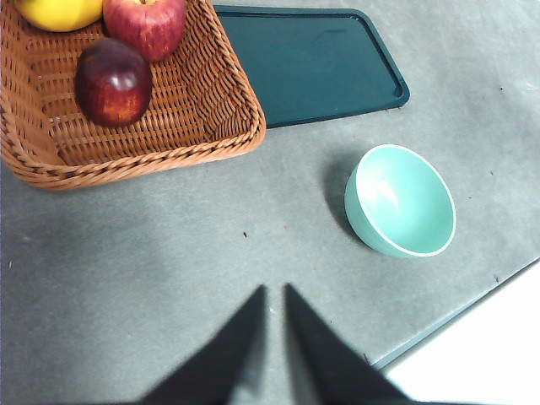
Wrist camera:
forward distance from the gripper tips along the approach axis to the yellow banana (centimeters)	23.7
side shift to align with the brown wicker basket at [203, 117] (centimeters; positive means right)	-7.1
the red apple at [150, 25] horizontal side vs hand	left
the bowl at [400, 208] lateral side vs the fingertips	right
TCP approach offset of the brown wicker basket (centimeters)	27.1
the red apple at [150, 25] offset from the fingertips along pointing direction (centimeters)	24.5
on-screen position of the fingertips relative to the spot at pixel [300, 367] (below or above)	above
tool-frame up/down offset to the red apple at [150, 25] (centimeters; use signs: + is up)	9.7
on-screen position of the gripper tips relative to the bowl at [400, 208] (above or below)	below
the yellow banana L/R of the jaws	left
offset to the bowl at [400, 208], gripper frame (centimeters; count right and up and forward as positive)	[14.3, -9.1, 31.0]
